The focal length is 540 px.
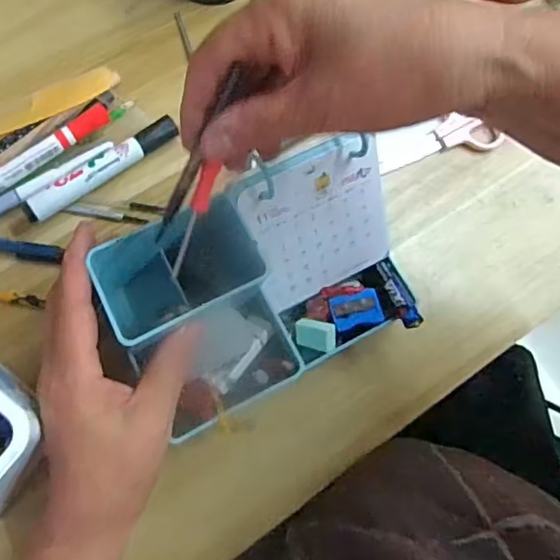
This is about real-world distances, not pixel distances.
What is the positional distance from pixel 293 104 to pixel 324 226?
0.486 ft

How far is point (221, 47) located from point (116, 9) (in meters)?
0.295

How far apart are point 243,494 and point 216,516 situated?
0.021 metres

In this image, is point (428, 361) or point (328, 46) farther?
point (428, 361)

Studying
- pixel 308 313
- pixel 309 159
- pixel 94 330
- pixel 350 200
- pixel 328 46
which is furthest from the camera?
pixel 308 313

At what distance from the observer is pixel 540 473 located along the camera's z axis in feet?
1.339

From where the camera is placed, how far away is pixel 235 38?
0.672 feet

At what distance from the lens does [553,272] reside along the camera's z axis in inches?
17.85

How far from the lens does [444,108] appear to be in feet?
0.664

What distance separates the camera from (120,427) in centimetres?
28.6

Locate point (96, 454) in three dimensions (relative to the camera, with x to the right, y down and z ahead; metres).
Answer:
(-0.094, 0.084, 0.278)

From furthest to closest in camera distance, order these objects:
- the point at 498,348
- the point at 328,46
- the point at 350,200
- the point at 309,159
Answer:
the point at 498,348
the point at 350,200
the point at 309,159
the point at 328,46

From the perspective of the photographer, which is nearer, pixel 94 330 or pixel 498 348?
pixel 94 330

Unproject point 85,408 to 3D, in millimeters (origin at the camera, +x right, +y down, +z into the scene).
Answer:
(-100, 62, 275)

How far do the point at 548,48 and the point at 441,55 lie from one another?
3.8 cm

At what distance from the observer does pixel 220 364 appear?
1.099 feet

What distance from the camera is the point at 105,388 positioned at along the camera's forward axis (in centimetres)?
28.3

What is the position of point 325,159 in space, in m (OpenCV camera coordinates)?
(0.025, -0.074, 0.322)

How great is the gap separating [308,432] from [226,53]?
0.261m

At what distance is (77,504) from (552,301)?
356mm

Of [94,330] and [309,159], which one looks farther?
[309,159]

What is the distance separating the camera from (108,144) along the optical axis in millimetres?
398

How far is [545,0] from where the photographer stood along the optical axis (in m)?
0.511
